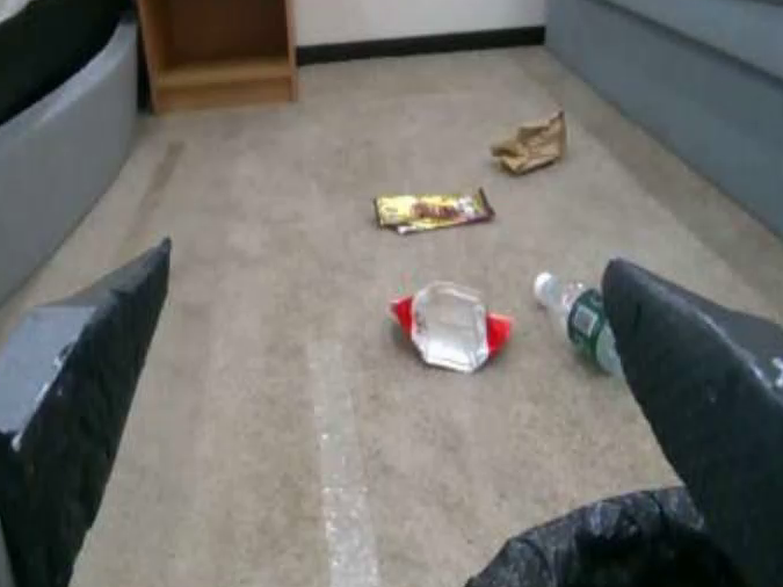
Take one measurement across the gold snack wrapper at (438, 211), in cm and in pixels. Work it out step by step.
Actual size ~ 20.9 cm
Edge pixels: (377, 216), (491, 207)
Size in the image = sqrt((491 - 377)**2 + (216 - 207)**2) = 114 px
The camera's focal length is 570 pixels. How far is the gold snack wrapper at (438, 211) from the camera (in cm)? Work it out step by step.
Distance from the camera = focal length * actual size / size in the image = 570 * 20.9 / 114 = 104.5 cm
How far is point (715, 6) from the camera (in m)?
0.982
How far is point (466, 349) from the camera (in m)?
0.717
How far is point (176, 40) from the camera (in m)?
1.710
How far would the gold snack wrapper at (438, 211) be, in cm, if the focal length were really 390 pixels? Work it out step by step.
Distance from the camera = focal length * actual size / size in the image = 390 * 20.9 / 114 = 71.5 cm
